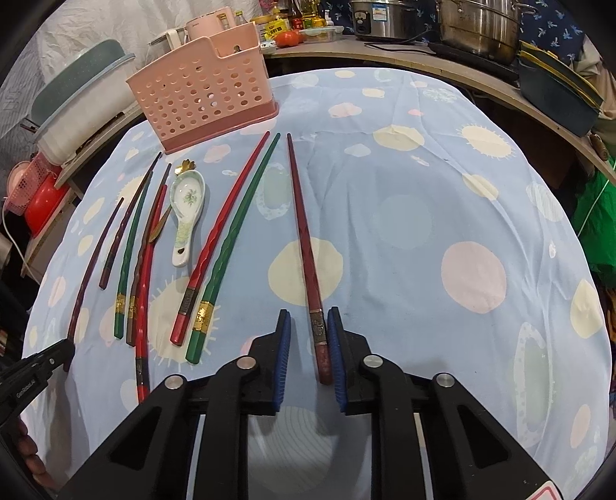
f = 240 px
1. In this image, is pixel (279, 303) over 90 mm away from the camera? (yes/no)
Yes.
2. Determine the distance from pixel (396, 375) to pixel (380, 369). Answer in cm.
Approximately 0.6 cm.
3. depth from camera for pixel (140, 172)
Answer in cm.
Approximately 28.1 cm.
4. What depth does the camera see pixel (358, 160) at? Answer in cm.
Approximately 18.8 cm.
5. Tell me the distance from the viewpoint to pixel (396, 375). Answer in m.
Approximately 0.069 m.
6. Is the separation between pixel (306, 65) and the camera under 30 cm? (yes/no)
No.
